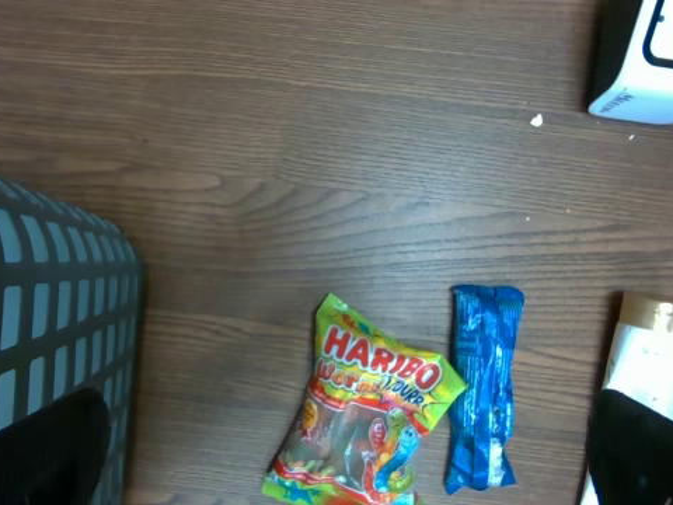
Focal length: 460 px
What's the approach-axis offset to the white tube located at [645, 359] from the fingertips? About 22.8 centimetres
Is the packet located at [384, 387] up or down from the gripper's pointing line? Down
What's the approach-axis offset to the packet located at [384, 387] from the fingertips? About 21.9 centimetres
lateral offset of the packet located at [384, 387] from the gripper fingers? Right by 3.6 centimetres
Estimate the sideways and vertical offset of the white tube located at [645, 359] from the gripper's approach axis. Right by 25.3 centimetres, then down by 17.1 centimetres
